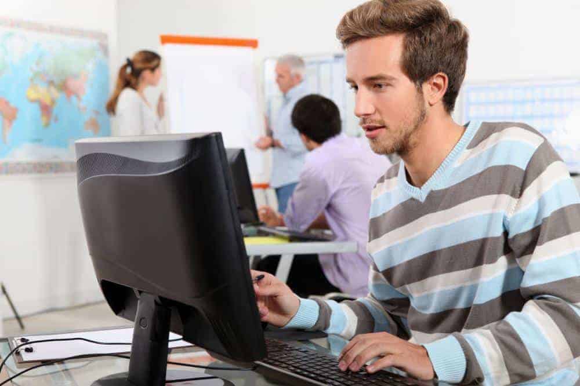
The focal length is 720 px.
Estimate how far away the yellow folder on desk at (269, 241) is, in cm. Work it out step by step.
Edges: (244, 242), (288, 241)
Physical span ≈ 17.7 cm
Span in the image = √((288 - 244)² + (242 - 241)²) = 44 px
Depth = focal length · physical span / span in the image = 720 · 17.7 / 44 = 289.6 cm
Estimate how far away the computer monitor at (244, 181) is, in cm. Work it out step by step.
Edges: (235, 147), (250, 224)
Physical span ≈ 33.0 cm
Span in the image = √((250 - 235)² + (224 - 147)²) = 78 px
Depth = focal length · physical span / span in the image = 720 · 33.0 / 78 = 304.6 cm
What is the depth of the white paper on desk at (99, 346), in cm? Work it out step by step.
Edges: (16, 350), (180, 335)
Physical span ≈ 27.6 cm
Span in the image = √((180 - 16)² + (350 - 335)²) = 165 px
Depth = focal length · physical span / span in the image = 720 · 27.6 / 165 = 120.4 cm
